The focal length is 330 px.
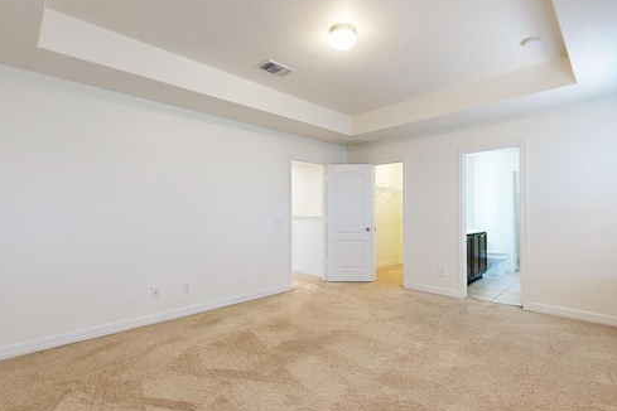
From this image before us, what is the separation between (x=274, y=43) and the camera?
2.90 meters

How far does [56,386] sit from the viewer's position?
237 cm

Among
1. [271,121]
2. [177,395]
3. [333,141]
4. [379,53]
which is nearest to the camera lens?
[177,395]

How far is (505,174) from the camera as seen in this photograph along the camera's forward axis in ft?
20.5

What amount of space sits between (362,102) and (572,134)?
2.44m

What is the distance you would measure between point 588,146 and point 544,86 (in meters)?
0.91

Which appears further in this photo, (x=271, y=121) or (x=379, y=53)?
(x=271, y=121)

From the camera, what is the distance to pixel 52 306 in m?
3.13

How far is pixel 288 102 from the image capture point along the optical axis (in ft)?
13.6

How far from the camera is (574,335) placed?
9.38ft

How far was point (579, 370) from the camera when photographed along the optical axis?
7.33ft

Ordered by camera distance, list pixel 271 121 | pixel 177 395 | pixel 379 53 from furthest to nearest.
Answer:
pixel 271 121 → pixel 379 53 → pixel 177 395

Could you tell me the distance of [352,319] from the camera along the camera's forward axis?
3.56m

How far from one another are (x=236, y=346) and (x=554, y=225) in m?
3.63

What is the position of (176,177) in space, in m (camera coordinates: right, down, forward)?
(-1.47, -0.32, 3.88)

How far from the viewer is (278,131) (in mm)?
4825

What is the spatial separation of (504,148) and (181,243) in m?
4.09

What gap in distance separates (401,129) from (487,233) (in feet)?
11.1

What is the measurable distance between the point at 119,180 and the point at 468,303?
426cm

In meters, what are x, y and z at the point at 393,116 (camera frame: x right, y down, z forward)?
(1.17, -1.21, 4.39)

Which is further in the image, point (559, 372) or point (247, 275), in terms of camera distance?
point (247, 275)

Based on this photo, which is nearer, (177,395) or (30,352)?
(177,395)

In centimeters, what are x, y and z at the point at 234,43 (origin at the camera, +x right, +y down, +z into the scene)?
(-63, -140, 294)
